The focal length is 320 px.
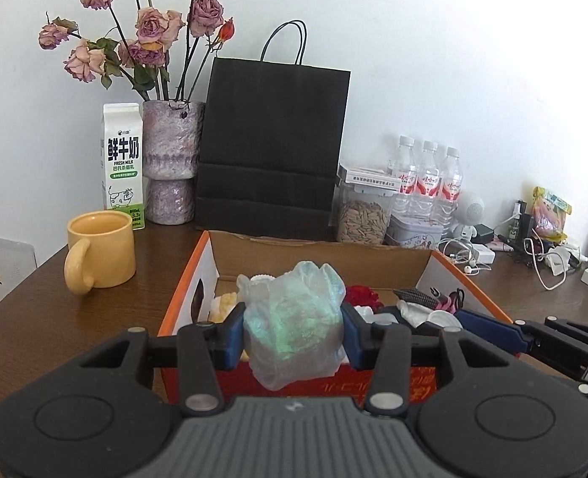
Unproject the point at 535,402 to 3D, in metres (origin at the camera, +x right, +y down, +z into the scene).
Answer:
(0.053, 0.036, 0.047)

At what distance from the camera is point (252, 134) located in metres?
0.540

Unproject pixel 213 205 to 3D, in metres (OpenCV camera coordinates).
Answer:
(-0.150, -0.062, 0.579)

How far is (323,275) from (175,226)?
50.3 cm

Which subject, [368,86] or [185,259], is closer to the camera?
[185,259]

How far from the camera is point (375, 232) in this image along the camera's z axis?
60.8 cm

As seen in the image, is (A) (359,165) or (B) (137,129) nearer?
(B) (137,129)

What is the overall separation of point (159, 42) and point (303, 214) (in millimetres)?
398

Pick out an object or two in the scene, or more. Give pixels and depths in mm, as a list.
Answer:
- tall black paper carrier bag (274, 148): 549 mm
- green sheen (295, 322): 128 mm
- dark brown wooden table (43, 309): 286 mm
- yellow ceramic mug (100, 247): 335 mm
- open orange-sided cardboard box (186, 283): 278 mm
- white-and-green milk carton (121, 161): 481 mm

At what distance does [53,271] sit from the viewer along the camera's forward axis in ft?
1.184

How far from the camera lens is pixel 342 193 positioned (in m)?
0.586

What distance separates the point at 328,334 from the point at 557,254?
2.547ft

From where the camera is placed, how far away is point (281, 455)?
0.147ft

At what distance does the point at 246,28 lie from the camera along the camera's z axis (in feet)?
1.816

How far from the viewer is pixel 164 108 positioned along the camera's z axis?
49.3cm

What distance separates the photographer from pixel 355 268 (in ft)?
1.430

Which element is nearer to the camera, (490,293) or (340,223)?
(490,293)

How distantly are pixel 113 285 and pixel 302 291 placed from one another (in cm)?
33.2
